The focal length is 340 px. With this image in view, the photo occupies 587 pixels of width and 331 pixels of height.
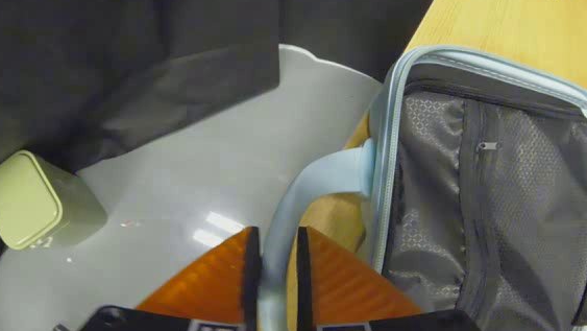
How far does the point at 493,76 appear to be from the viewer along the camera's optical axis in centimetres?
18.4

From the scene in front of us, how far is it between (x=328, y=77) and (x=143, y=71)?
0.510m

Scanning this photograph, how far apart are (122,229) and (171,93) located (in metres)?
0.400

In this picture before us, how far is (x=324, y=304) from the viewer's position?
0.092 meters

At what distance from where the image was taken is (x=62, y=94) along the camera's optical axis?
0.483m

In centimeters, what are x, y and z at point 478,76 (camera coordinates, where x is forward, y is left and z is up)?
(18.7, -12.1, 6.0)

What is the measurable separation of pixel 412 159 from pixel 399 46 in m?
0.644

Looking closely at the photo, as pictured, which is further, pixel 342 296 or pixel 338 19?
pixel 338 19

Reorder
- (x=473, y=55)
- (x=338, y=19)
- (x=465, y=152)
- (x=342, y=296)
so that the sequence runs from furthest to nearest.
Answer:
(x=338, y=19) → (x=465, y=152) → (x=473, y=55) → (x=342, y=296)

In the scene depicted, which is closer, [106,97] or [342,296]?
[342,296]

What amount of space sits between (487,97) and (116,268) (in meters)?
0.842

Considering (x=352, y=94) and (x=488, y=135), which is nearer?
(x=488, y=135)

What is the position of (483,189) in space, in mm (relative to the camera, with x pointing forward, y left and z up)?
(223, -141, -27)

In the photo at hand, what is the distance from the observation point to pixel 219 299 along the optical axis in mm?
93

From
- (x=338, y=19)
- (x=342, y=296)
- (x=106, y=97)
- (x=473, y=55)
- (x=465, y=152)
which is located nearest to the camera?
(x=342, y=296)

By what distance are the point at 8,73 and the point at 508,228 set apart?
25.31 inches

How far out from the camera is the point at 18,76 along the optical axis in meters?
0.374

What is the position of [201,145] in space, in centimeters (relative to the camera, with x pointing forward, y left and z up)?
(81.6, 23.0, 5.1)

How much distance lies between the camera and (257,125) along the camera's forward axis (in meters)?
0.843

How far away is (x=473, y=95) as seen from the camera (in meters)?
0.212

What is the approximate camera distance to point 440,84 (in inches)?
8.03

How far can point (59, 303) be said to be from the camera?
0.674m

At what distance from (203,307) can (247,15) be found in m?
0.702
